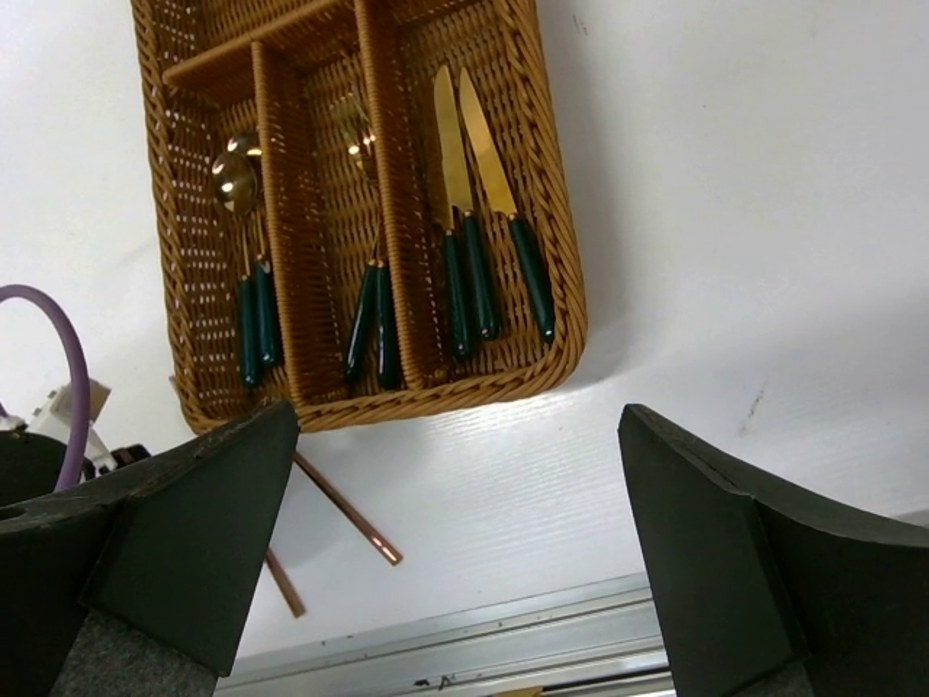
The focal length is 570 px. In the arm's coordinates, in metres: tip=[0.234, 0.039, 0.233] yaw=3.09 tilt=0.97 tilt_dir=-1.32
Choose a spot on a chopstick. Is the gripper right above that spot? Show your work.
Chopstick: at (359, 522)
Spot straight below the gripper: (612, 386)
Offset right in the image ≈ -0.181 m
Offset up in the image ≈ -0.100 m
Image right, in the arm's axes = (cos(yaw), sin(yaw)) = (cos(3.09), sin(3.09)) = (-0.999, 0.052)
Image up, in the arm's axes = (-sin(yaw), cos(yaw)) = (-0.052, -0.999)
Move = offset right × image right + offset up × image up = -0.181 × (-0.999, 0.052) + (-0.100) × (-0.052, -0.999) = (0.186, 0.090) m
Goal = tip + move = (0.234, 0.039) + (0.186, 0.090) = (0.420, 0.129) m
Length of the move = √(0.186² + 0.090²) = 0.207 m
Lined up (within 0.02 m)? 0.207 ≥ 0.02, so no
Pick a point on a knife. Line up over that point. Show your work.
Knife: at (498, 189)
Spot straight below the gripper: (612, 386)
Offset right in the image ≈ -0.068 m
Offset up in the image ≈ 0.126 m
Image right, in the arm's axes = (cos(yaw), sin(yaw)) = (cos(3.09), sin(3.09)) = (-0.999, 0.052)
Image up, in the arm's axes = (-sin(yaw), cos(yaw)) = (-0.052, -0.999)
Move = offset right × image right + offset up × image up = -0.068 × (-0.999, 0.052) + 0.126 × (-0.052, -0.999) = (0.061, -0.129) m
Goal = tip + move = (0.234, 0.039) + (0.061, -0.129) = (0.295, -0.090) m
Length of the move = √(0.061² + (-0.129)²) = 0.143 m
Lined up before the move (within 0.02 m)? 0.143 ≥ 0.02, so no
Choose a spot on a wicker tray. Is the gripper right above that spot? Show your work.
Wicker tray: at (230, 68)
Spot straight below the gripper: (612, 386)
Offset right in the image ≈ -0.261 m
Offset up in the image ≈ 0.228 m
Image right, in the arm's axes = (cos(yaw), sin(yaw)) = (cos(3.09), sin(3.09)) = (-0.999, 0.052)
Image up, in the arm's axes = (-sin(yaw), cos(yaw)) = (-0.052, -0.999)
Move = offset right × image right + offset up × image up = -0.261 × (-0.999, 0.052) + 0.228 × (-0.052, -0.999) = (0.249, -0.241) m
Goal = tip + move = (0.234, 0.039) + (0.249, -0.241) = (0.483, -0.202) m
Length of the move = √(0.249² + (-0.241)²) = 0.347 m
Lined up (within 0.02 m)? 0.347 ≥ 0.02, so no
